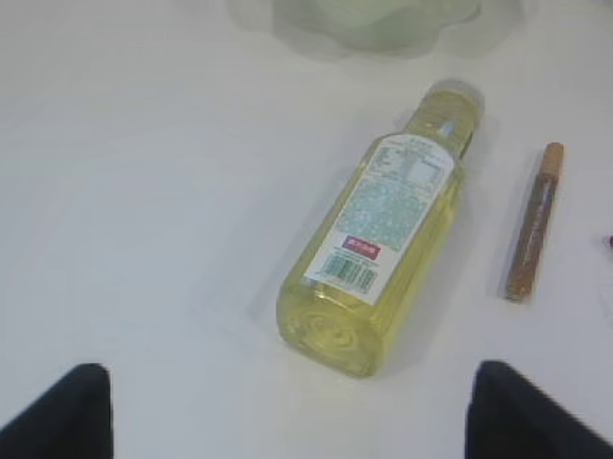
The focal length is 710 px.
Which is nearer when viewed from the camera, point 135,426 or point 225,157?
point 135,426

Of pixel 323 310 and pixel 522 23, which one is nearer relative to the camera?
pixel 323 310

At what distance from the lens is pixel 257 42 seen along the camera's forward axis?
557 mm

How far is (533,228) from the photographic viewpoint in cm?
44.4

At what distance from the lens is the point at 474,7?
55.2cm

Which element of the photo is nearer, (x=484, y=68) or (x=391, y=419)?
(x=391, y=419)

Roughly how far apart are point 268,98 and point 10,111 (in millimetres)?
182

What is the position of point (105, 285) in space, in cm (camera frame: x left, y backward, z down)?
(11.8, -41.4, 3.3)

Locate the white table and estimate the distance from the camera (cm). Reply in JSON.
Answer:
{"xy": [74, 189], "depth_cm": 45.7}

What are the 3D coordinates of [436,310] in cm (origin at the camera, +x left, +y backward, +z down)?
(-7.5, -41.8, 4.7)

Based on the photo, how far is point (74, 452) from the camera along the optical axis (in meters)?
0.099

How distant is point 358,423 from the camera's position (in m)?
0.373

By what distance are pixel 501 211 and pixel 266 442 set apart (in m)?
0.214

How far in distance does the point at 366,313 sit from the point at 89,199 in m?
0.209

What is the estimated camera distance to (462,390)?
389 millimetres

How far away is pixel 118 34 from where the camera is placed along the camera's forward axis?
554mm

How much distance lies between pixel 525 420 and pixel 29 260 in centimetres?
37.8

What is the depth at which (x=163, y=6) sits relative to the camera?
578 millimetres
